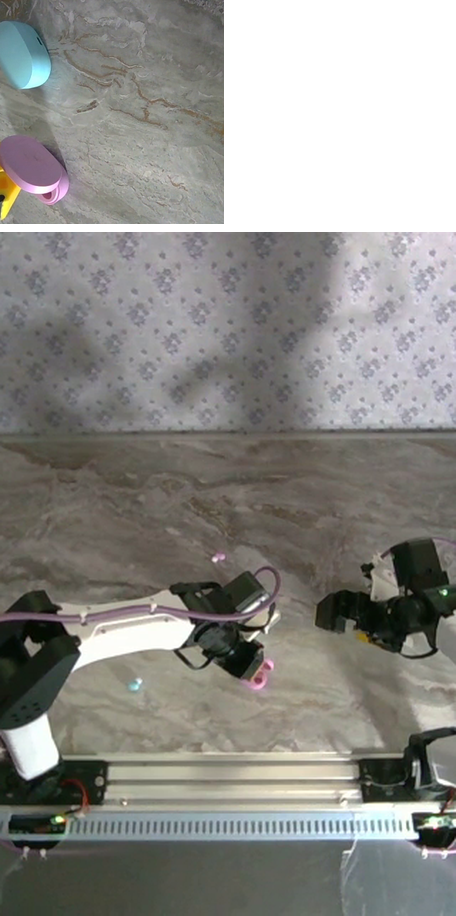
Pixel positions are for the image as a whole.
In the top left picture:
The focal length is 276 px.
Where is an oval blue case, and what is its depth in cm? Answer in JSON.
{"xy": [20, 53], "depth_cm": 21.8}
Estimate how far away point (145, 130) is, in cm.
19.5
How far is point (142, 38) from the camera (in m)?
0.183
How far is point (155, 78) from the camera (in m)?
0.183
